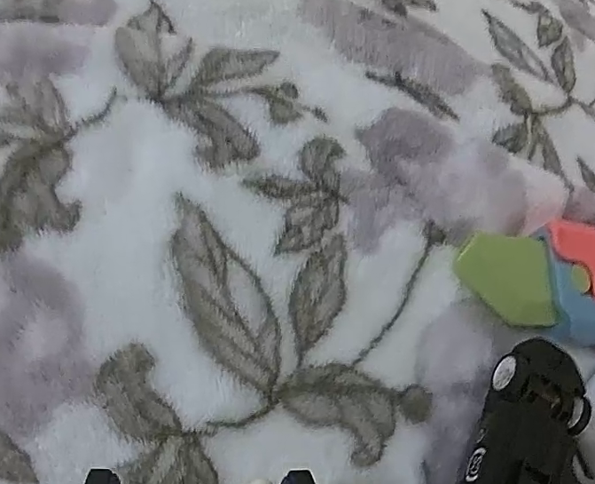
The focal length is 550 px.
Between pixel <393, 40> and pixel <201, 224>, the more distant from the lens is pixel <393, 40>.
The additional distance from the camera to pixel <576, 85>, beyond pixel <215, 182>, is 3 inches.
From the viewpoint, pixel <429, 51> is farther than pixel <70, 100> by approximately 2 inches.
